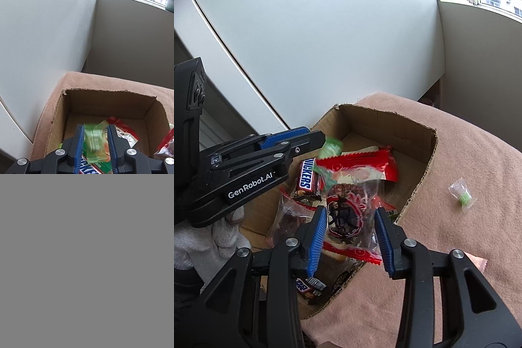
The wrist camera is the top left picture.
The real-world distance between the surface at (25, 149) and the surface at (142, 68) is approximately 74.7 cm.
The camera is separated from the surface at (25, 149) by 14.7 cm.
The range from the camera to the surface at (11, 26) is 9.7 cm.
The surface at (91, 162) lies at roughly 12.9 cm from the camera.
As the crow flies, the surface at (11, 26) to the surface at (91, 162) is 16.8 cm.
